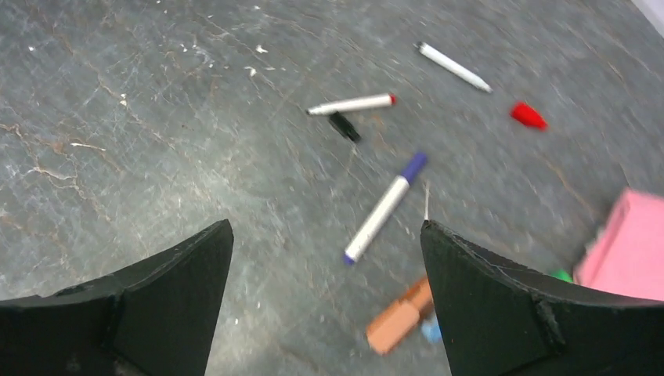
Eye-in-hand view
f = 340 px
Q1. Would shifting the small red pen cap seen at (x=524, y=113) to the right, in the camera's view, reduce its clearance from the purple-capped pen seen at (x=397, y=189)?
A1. no

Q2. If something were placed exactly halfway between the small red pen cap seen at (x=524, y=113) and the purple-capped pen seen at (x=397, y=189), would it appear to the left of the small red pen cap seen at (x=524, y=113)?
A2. yes

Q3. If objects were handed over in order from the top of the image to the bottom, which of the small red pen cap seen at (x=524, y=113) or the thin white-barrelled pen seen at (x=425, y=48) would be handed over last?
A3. the small red pen cap

